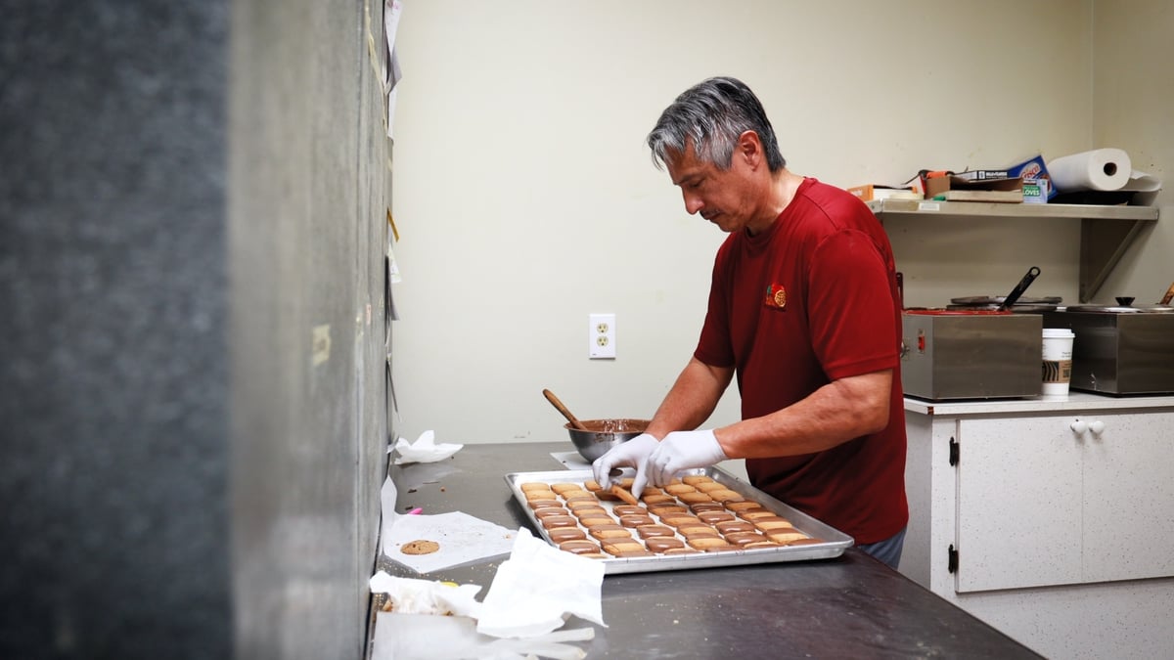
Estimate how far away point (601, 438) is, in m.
1.917
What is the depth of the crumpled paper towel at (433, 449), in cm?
207.4
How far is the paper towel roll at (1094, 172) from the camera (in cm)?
288.9
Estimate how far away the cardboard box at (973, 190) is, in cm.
281.1
